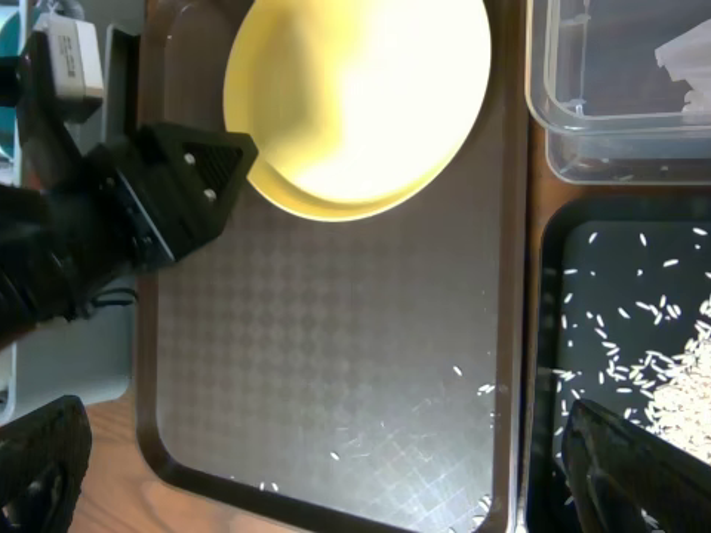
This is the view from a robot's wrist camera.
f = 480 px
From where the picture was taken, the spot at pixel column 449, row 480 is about 30 cm away.
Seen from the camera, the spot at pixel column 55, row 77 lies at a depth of 22 cm.
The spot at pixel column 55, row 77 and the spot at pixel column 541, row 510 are 35 cm apart.
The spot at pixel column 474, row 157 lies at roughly 29 cm from the camera.
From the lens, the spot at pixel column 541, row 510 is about 28 cm away.
